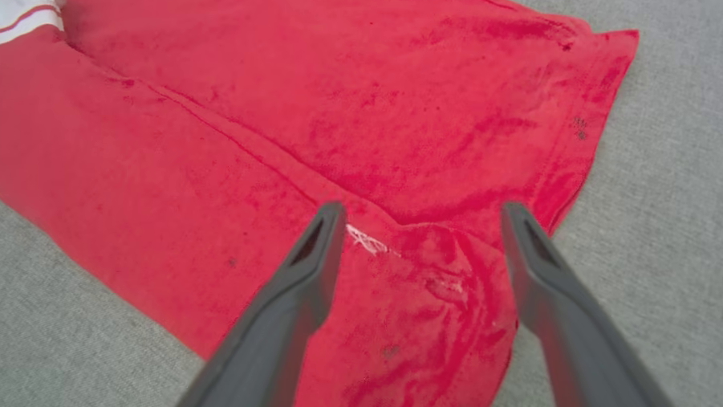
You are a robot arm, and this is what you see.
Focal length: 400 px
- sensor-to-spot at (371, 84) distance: 20.6 cm
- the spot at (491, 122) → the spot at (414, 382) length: 12.3 cm
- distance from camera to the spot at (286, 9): 23.8 cm
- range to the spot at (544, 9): 22.4 cm
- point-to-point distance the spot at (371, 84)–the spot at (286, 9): 8.0 cm
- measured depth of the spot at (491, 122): 18.7 cm
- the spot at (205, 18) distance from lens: 24.2 cm
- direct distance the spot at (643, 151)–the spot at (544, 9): 11.0 cm
